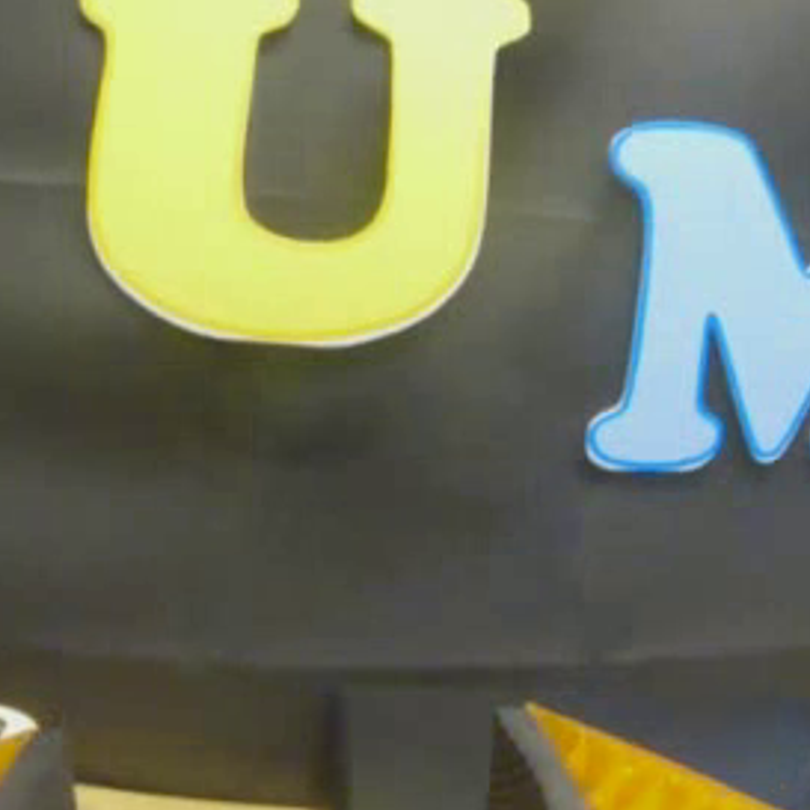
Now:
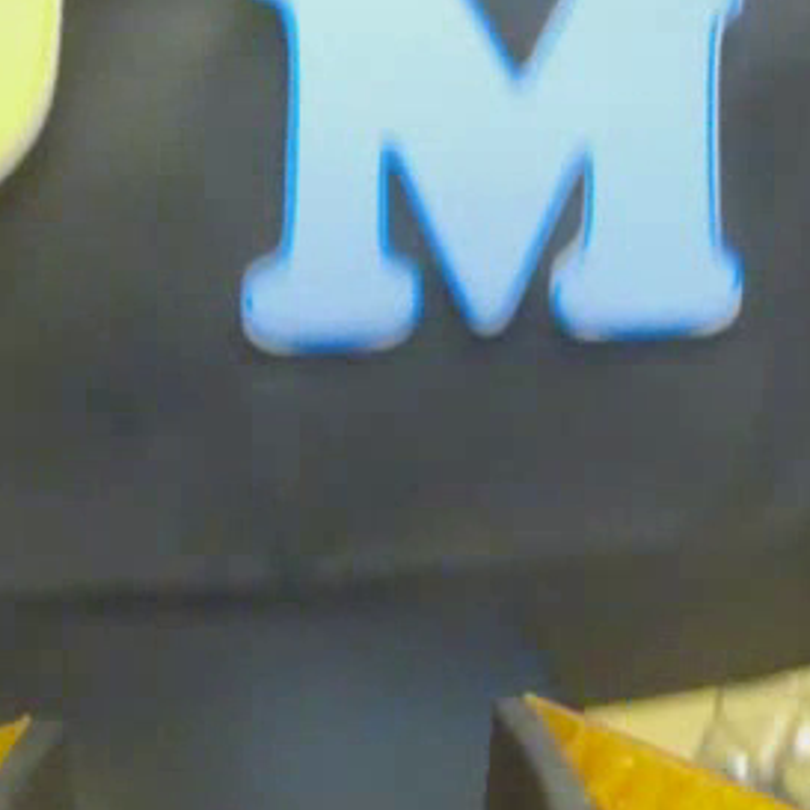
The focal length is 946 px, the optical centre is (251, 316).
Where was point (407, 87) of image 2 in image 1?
[728, 270]
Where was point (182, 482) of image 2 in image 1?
[519, 579]
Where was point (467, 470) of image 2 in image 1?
[735, 575]
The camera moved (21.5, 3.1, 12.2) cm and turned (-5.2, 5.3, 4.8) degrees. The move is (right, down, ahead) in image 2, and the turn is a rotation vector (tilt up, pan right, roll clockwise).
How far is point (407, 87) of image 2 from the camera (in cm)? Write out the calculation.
Match in image 1: (728, 270)
Lens distortion: too large to triangulate
Depth ~ 60.0 cm
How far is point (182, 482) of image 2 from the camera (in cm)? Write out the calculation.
Match in image 1: (519, 579)
Lens distortion: too large to triangulate
Depth ~ 64.2 cm
